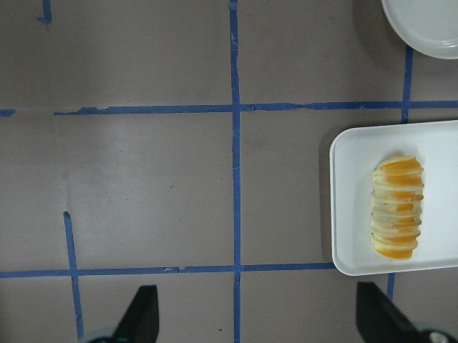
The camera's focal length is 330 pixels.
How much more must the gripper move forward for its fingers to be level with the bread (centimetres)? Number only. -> 28.8
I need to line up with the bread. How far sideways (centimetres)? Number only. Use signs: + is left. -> -21.0
